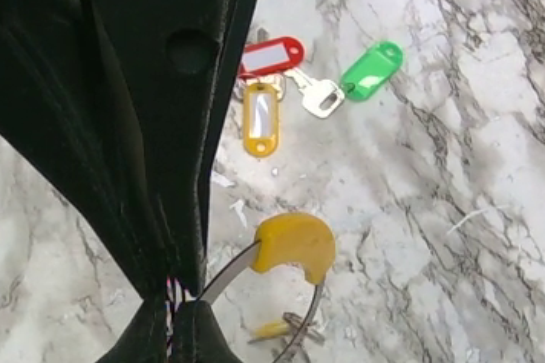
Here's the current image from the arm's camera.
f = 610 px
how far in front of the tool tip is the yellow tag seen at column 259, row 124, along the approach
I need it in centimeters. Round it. 21
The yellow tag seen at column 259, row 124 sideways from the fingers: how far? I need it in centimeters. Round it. right 5
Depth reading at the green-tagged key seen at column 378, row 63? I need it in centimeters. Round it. 38
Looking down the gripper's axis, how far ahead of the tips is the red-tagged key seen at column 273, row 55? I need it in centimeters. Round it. 26
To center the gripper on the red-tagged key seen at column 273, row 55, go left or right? right
